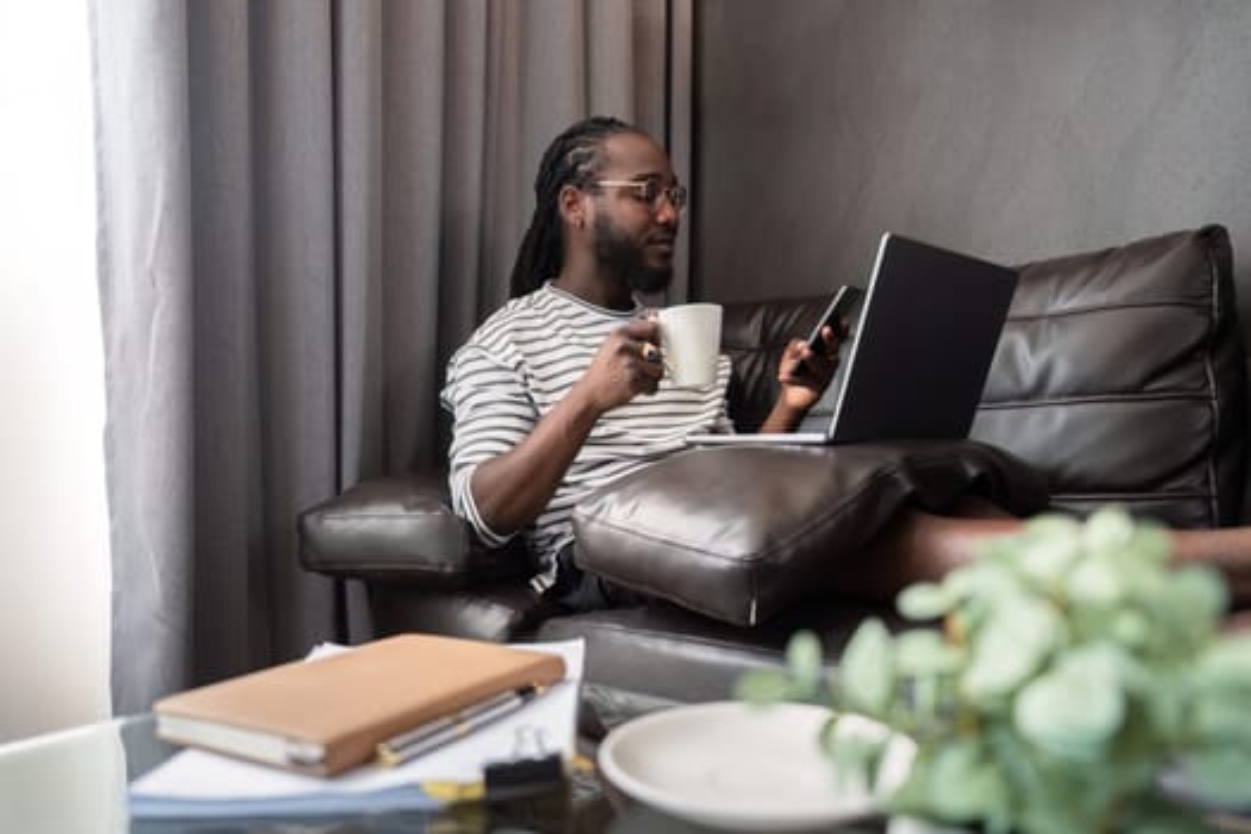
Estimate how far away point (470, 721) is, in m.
0.662
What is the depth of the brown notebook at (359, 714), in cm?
67.0
